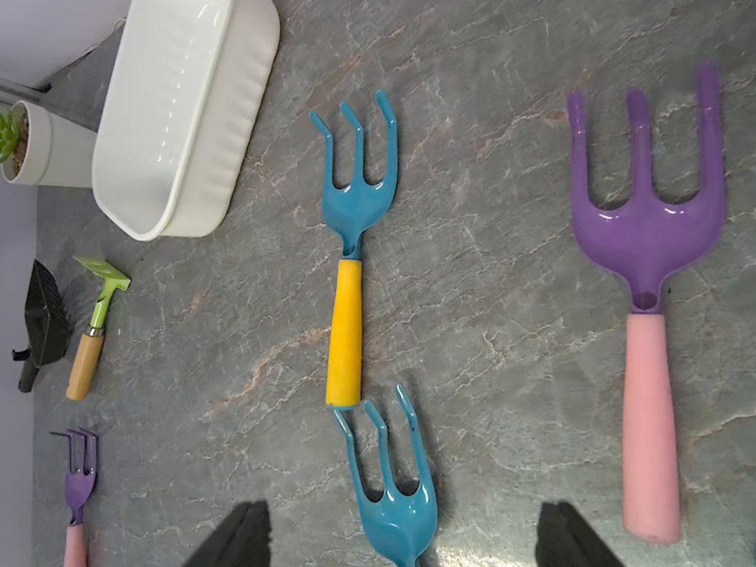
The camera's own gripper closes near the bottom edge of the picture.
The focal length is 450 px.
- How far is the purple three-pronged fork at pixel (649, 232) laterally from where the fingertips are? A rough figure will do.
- 13 cm right
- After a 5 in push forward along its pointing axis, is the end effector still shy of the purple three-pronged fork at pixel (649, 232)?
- Yep
